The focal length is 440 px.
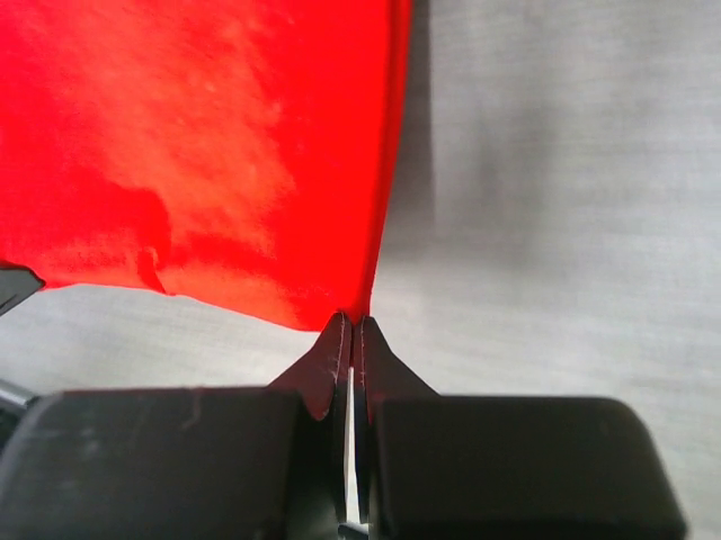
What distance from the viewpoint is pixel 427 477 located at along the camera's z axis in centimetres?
3.1

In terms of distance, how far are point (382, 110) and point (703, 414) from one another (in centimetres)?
15.9

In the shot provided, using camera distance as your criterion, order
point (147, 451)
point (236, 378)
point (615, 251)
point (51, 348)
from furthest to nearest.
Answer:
point (51, 348), point (236, 378), point (615, 251), point (147, 451)

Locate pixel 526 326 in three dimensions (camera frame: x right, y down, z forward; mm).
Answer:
(65, 23, 174)

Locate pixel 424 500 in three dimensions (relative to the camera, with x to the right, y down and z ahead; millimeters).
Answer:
(4, 16, 30)

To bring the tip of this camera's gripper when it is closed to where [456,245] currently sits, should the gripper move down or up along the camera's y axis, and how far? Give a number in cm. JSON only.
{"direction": "up", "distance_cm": 2.7}

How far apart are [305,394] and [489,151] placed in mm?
113

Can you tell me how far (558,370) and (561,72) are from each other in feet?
0.363

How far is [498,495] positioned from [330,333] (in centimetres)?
9.1

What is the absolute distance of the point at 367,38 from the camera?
152mm

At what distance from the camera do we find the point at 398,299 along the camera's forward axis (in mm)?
197

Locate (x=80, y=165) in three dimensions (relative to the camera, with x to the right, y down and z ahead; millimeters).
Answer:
(-145, -53, 224)

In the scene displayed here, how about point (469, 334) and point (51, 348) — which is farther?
point (51, 348)

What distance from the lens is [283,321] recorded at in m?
0.204

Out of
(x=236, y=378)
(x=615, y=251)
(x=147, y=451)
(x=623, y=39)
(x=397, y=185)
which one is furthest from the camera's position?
(x=236, y=378)

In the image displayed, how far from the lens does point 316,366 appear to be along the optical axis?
0.310 ft

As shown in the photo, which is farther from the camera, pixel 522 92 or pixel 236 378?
pixel 236 378

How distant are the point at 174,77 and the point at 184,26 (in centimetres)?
2.2

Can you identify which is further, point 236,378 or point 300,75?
point 236,378

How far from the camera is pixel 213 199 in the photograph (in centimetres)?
20.2

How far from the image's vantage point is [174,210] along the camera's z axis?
21.2cm

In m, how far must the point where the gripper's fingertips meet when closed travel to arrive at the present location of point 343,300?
0.039

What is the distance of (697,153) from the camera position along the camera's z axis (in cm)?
12.8

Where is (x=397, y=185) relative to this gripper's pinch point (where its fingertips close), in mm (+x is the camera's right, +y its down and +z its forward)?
(17, -51, 26)

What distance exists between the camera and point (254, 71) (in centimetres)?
17.2

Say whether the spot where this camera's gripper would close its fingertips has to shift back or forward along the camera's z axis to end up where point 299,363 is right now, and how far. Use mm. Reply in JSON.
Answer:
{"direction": "back", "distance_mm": 52}

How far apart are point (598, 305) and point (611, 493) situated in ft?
0.476
